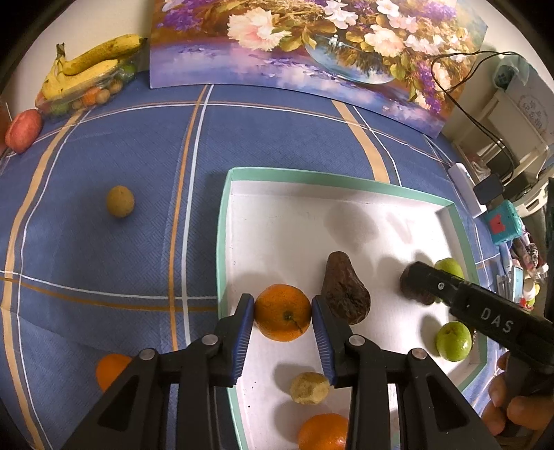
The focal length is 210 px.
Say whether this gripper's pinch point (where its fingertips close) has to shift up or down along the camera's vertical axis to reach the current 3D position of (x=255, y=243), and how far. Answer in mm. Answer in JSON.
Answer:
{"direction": "up", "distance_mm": 35}

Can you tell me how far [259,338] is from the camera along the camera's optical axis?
132 mm

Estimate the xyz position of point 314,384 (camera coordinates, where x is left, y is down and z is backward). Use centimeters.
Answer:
(-2.1, 8.7, -10.9)

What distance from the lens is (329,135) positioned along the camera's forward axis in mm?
229

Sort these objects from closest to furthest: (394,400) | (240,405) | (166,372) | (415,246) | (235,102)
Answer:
1. (166,372)
2. (240,405)
3. (394,400)
4. (415,246)
5. (235,102)

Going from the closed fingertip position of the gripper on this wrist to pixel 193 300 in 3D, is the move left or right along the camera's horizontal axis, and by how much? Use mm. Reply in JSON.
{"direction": "left", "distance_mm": 59}

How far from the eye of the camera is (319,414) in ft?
0.384

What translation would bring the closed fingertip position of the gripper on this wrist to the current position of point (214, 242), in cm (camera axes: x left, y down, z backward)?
(4.8, -3.5, -2.1)

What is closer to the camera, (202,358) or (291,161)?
(202,358)

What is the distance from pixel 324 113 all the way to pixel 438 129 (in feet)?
1.057

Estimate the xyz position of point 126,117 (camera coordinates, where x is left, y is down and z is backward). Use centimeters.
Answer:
(19.0, -15.6, -17.6)

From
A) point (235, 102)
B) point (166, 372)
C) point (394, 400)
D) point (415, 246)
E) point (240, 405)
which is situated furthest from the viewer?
point (235, 102)

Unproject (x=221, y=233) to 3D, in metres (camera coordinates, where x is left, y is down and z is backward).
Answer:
(0.036, -0.006, -0.126)

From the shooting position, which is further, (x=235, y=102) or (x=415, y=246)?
(x=235, y=102)

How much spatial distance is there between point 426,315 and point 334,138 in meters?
0.224

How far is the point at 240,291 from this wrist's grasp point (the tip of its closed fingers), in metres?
0.029

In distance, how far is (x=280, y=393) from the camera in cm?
11.9

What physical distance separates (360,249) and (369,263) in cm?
1.5

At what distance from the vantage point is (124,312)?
115mm

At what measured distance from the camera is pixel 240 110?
0.214m

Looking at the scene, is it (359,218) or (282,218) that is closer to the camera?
(282,218)

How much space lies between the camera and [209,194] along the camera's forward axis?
0.164 m

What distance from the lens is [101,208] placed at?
0.134 metres

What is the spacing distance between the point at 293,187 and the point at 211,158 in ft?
0.266

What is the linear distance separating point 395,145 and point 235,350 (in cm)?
34.1

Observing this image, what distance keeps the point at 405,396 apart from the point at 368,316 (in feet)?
0.367

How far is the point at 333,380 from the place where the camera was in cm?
6.2
